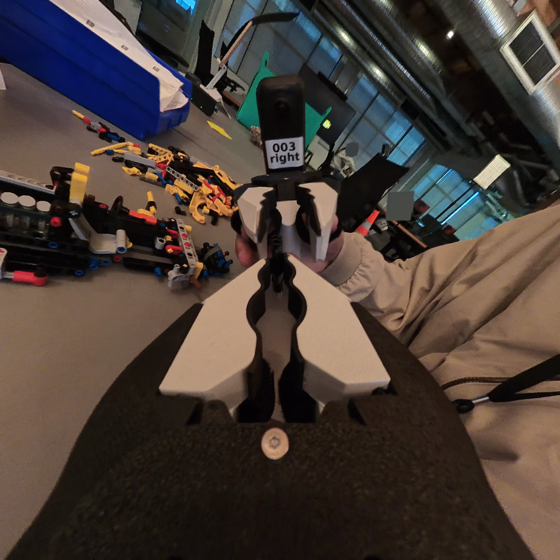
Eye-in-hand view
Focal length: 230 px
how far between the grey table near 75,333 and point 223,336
roughly 14.0 cm
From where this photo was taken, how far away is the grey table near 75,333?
roughly 15.6 cm
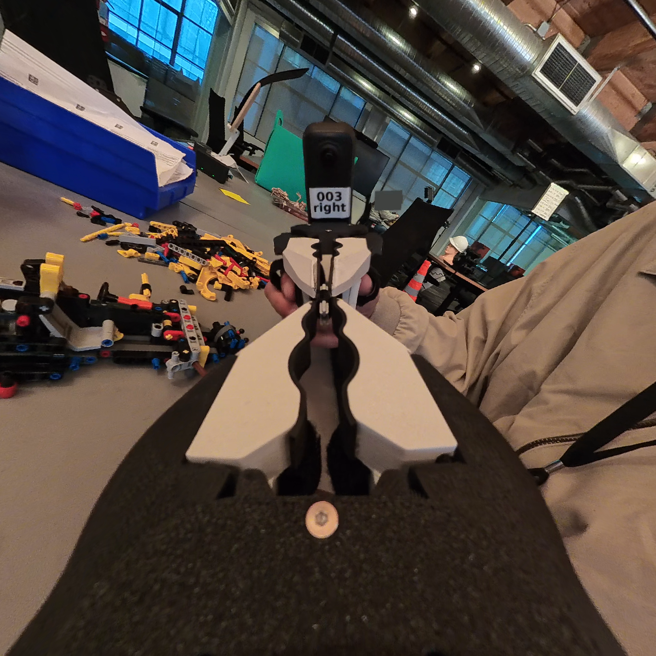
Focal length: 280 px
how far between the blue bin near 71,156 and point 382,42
roughly 530.4 cm
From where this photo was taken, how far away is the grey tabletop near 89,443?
roughly 16.3 cm
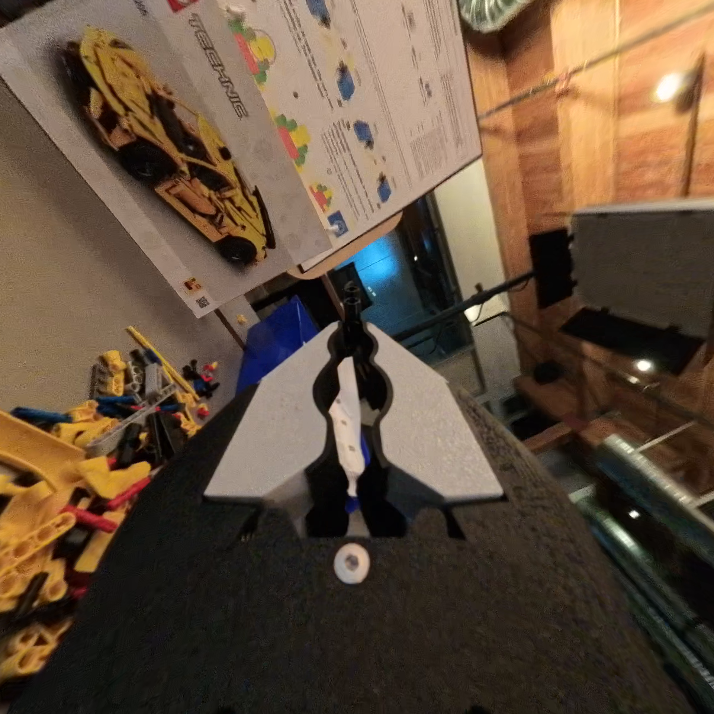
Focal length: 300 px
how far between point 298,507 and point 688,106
roughly 337.8 cm
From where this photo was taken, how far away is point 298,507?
roughly 6.9 cm
